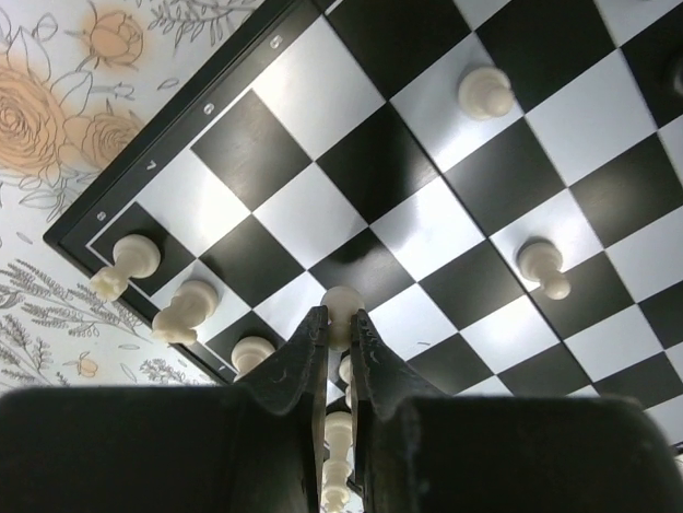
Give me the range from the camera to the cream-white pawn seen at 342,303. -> 147 millimetres.
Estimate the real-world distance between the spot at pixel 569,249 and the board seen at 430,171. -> 64 millimetres.
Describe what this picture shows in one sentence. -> A dark gripper holds a cream chess piece over a black and white chessboard, with other cream pieces around it and a floral-patterned surface beneath the board.
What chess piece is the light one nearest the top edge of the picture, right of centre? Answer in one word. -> Pawn
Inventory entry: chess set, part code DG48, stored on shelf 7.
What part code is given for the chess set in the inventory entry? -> Part code DG48
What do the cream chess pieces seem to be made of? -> They seem to be made of plastic.
